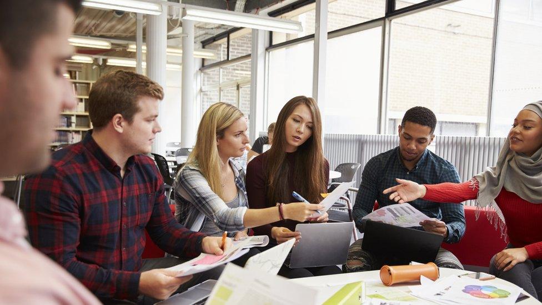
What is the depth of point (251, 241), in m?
1.677
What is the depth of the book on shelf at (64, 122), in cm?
880.9
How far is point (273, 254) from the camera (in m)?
1.184
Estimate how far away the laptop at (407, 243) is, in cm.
199.4
